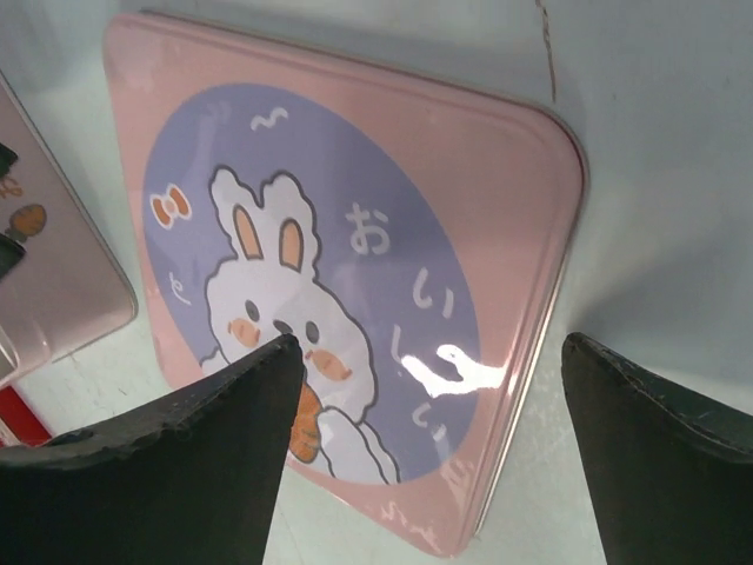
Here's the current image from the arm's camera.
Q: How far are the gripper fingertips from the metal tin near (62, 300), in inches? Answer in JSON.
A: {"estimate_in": 7.7}
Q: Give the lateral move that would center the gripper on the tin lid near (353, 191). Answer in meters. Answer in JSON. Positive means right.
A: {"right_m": -0.024}
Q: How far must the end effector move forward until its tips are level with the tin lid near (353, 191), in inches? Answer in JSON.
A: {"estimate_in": 1.6}
